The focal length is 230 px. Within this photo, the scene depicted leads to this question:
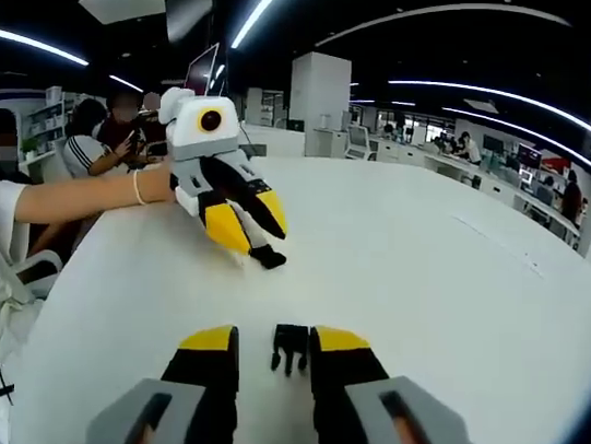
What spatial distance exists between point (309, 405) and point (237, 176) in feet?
0.684

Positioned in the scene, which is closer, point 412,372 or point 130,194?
point 412,372

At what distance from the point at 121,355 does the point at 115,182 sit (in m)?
0.269

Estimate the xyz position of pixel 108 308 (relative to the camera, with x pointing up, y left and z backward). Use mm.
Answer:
(-63, 135, -119)

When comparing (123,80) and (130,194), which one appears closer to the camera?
(130,194)

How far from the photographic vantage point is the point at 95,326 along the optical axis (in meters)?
0.102

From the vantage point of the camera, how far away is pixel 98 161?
0.850 m

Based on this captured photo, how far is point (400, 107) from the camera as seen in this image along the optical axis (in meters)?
4.955

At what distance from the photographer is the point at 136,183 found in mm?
263

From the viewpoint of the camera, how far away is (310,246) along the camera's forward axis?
23.6 cm

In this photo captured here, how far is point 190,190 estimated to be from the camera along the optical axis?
20.4 cm

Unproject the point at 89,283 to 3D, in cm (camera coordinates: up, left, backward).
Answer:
(-5.2, 17.5, -13.4)

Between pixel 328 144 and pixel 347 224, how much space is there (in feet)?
13.869

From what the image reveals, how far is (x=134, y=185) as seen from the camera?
0.864ft

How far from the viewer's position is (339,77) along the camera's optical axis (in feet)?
13.922

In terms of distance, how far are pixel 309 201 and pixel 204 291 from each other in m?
0.234

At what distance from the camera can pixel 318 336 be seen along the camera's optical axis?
102 mm

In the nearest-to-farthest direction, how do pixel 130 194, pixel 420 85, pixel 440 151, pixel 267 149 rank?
pixel 130 194, pixel 267 149, pixel 440 151, pixel 420 85

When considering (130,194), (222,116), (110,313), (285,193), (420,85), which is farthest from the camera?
(420,85)

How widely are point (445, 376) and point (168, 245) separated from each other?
0.854ft

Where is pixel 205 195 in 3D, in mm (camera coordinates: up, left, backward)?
(25, 82, -202)

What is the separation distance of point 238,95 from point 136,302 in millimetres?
6286

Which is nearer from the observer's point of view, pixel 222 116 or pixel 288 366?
pixel 288 366
